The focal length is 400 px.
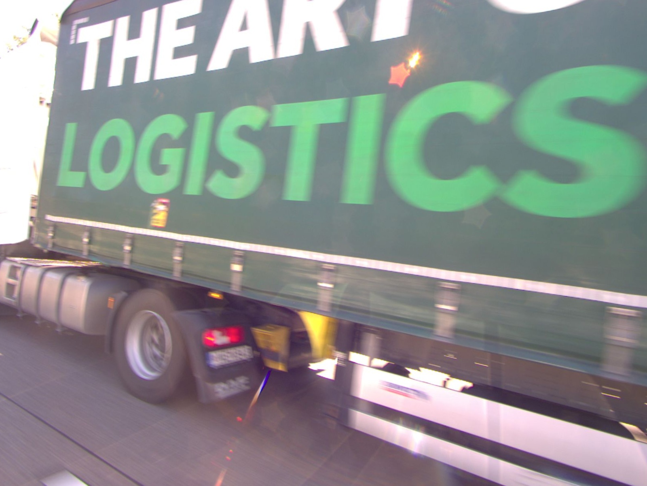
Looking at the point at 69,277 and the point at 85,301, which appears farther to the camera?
the point at 69,277

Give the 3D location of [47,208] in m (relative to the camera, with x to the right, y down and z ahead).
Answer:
(-3.17, -0.37, 4.53)

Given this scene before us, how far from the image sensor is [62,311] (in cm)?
429

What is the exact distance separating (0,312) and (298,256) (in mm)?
4749

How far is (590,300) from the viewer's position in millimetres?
1830

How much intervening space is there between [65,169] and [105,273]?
1231mm

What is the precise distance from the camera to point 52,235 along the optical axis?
175 inches

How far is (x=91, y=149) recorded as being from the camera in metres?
4.09

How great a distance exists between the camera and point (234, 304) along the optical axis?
3.89m

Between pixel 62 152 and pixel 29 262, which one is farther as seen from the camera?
pixel 29 262

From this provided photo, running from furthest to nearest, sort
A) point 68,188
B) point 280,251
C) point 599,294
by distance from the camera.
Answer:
point 68,188, point 280,251, point 599,294

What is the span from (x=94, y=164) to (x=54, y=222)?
96cm

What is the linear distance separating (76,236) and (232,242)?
218 cm

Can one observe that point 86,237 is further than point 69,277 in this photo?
No

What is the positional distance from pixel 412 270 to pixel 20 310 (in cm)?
482

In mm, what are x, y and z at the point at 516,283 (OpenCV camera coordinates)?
(974, 196, 2027)

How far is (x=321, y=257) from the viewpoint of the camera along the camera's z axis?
2.63 metres

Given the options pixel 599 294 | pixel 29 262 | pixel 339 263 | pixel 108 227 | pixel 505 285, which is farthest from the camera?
pixel 29 262

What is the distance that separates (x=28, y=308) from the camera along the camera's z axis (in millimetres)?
4720

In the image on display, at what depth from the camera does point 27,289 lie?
471 cm

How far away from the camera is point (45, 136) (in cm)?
465

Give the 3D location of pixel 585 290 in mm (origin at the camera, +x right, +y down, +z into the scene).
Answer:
(1215, 211, 1869)

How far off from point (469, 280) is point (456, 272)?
3.0 inches
